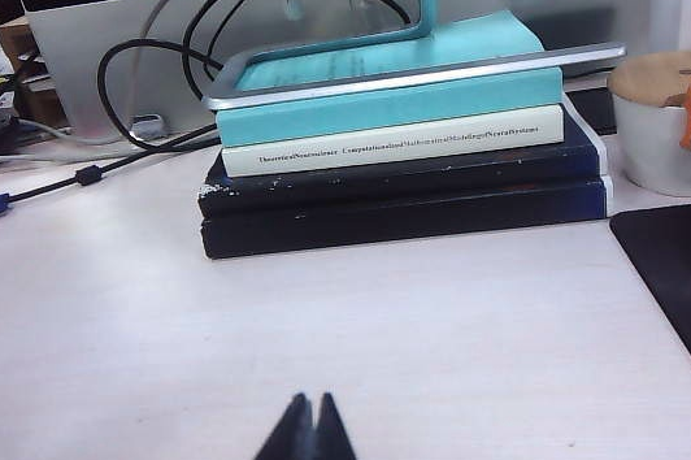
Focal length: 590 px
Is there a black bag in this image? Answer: No.
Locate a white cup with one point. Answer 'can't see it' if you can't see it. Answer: 653,151
